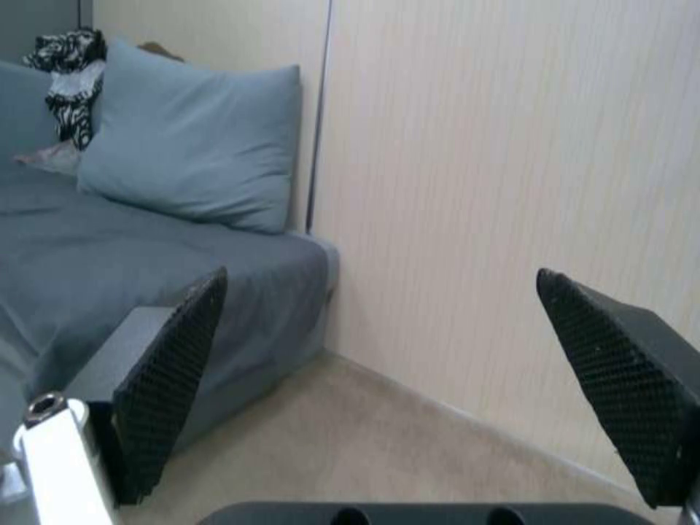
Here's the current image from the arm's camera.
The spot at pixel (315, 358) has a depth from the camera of 47.8 inches.
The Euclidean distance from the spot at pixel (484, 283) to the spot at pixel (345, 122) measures 22.1 inches.
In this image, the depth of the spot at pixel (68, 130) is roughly 56.5 inches.
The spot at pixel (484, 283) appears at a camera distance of 38.9 inches.
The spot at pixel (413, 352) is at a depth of 43.7 inches.
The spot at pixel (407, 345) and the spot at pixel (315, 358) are 12.5 inches apart.
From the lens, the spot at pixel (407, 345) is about 44.0 inches away.
